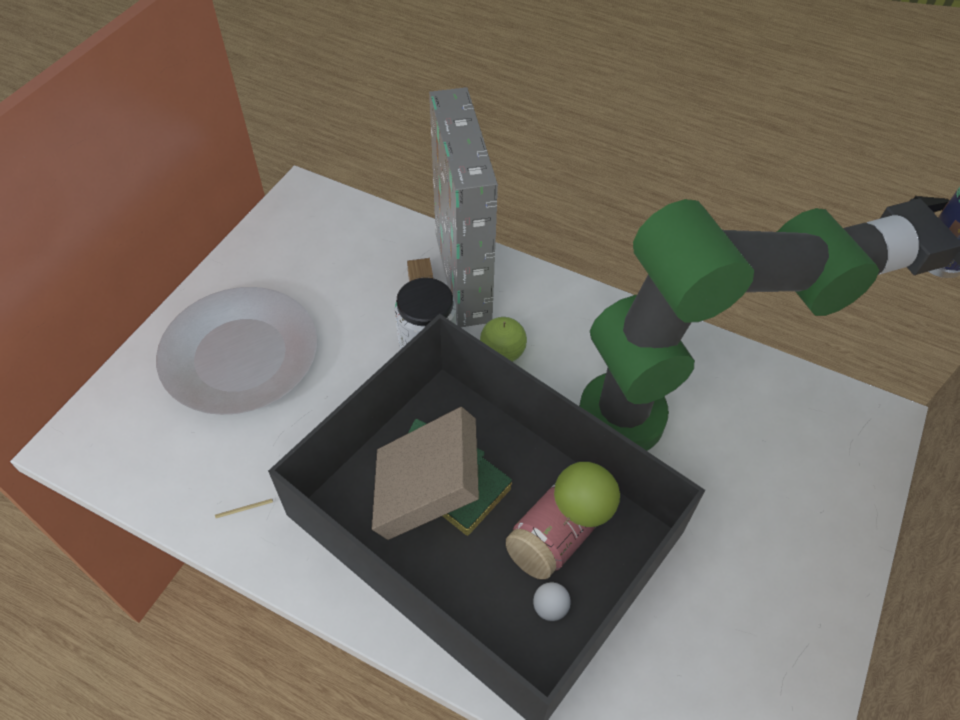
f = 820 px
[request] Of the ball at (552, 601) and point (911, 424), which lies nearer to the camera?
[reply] ball at (552, 601)
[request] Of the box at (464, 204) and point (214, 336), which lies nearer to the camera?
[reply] box at (464, 204)
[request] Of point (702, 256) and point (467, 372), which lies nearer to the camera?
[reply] point (702, 256)
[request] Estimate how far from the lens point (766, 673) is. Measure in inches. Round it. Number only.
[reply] 37
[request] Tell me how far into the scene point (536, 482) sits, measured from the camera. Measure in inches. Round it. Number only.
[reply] 42
